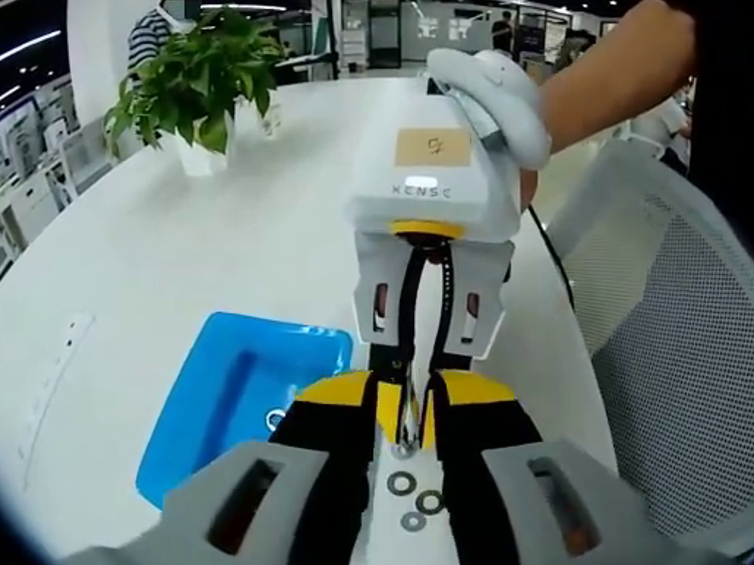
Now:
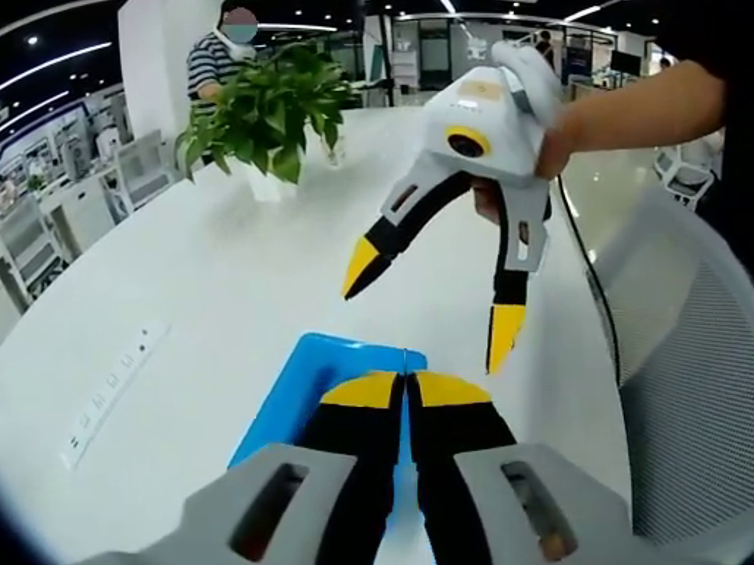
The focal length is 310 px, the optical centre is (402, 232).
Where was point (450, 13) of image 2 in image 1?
out of view
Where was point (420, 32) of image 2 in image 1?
[371, 11]
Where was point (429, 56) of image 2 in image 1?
[379, 34]
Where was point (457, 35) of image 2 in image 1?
[408, 13]
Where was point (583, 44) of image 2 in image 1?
[536, 23]
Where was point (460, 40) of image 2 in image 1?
[411, 18]
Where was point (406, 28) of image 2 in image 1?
[356, 6]
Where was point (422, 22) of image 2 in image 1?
[373, 0]
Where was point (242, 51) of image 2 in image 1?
[183, 28]
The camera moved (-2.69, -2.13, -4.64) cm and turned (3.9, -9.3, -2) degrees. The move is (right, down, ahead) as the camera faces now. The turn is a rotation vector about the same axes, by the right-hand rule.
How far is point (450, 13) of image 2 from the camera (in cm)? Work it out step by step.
In image 1: out of view, so can't triangulate
Depth by eye ~ 501.5 cm
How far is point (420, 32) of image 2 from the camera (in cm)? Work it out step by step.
In image 1: (371, 11)
Lens distortion: too large to triangulate
Depth by eye ~ 537.2 cm
